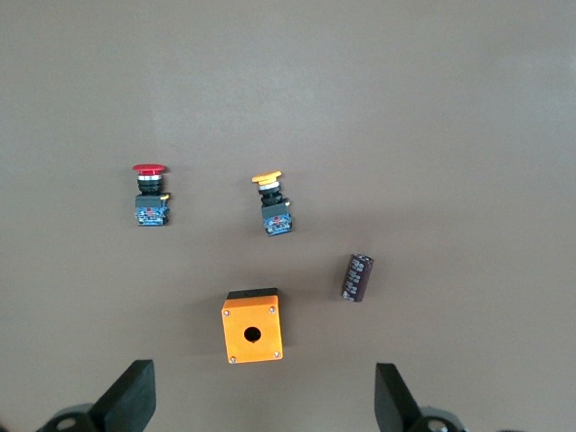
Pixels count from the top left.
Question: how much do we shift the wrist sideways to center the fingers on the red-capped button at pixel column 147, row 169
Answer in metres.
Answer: 0.168 m left

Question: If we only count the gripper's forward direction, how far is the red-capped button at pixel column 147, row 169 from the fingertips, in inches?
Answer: 12.6 in

